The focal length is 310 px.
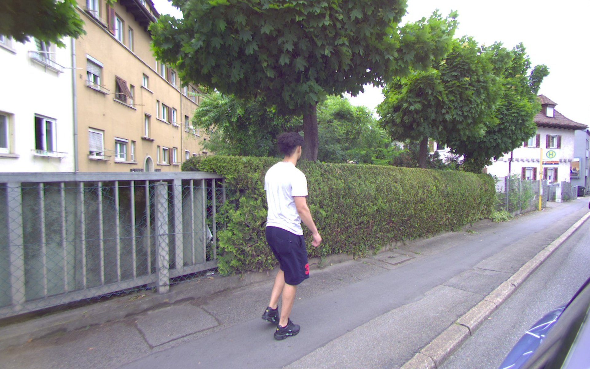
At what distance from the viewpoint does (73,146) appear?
1181cm

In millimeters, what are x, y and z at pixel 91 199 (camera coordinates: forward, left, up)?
(2841, 1861, -168)

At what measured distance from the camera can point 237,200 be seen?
150 inches

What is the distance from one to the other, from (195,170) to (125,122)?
49.4 ft

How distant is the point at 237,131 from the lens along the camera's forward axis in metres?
13.0

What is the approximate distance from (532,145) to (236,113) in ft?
90.4

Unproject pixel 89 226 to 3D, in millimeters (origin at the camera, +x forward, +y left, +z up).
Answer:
(2877, 1896, -415)

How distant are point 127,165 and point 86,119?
3912 mm

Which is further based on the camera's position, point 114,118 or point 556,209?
point 556,209

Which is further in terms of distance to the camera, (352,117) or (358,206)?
(352,117)

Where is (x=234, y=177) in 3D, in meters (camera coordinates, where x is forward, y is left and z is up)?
(3.64, 0.67, 0.04)

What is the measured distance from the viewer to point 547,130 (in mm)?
27281

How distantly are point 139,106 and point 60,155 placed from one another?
7.51 meters

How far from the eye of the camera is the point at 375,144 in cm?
1388

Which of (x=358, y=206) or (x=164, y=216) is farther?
(x=358, y=206)

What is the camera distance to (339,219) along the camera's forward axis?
15.7 ft

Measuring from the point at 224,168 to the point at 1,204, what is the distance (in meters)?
1.93

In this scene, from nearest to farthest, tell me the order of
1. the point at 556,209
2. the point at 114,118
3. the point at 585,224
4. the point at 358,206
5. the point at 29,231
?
1. the point at 29,231
2. the point at 358,206
3. the point at 585,224
4. the point at 114,118
5. the point at 556,209

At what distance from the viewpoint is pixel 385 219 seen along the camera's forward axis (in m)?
5.79

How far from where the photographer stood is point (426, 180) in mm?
6787

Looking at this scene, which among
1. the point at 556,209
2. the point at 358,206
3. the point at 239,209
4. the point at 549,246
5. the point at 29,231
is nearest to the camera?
the point at 29,231

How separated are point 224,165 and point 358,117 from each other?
9.82m

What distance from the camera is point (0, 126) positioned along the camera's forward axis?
897cm
